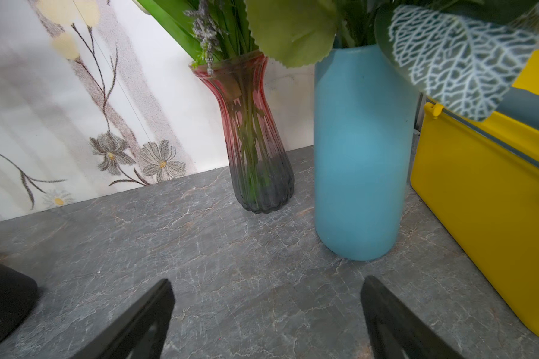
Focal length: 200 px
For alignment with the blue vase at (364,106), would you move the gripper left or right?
To reach the blue vase, the hand has to go right.
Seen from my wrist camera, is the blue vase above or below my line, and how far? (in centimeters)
From the hand camera's perspective, the blue vase is offset from the gripper centerline by 6.4 cm up.
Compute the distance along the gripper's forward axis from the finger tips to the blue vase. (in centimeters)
For the fingertips to be even with the blue vase, the arm must advance 9.0 cm.
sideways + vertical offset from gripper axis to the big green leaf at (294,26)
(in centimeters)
To line the gripper up with the big green leaf at (294,26) in its own frame, it should move 1.6 cm right and 10.7 cm up.
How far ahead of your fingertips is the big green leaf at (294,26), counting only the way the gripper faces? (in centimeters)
In the pointing direction, the distance still to close between the jaws and the big green leaf at (294,26) is 7.8 cm.
